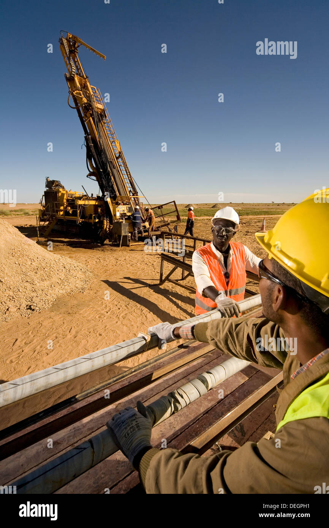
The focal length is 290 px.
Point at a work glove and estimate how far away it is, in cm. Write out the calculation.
Pixel: (132, 430)
Opposite edges: (132, 467), (138, 401)
Size in pixels = sqrt((138 - 132)**2 + (467 - 401)**2) = 66 px
True size ~ 16.8 cm
Distance = focal length * true size / size in pixels = 290 * 16.8 / 66 = 73.8 cm
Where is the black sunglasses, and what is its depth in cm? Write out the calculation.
Pixel: (275, 279)
Opposite edges: (258, 267), (310, 302)
Size in pixels = sqrt((310 - 258)**2 + (302 - 267)**2) = 63 px
True size ~ 15.2 cm
Distance = focal length * true size / size in pixels = 290 * 15.2 / 63 = 70.0 cm
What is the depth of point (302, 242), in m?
0.622
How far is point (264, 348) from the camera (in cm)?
84.0
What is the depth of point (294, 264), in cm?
62.8
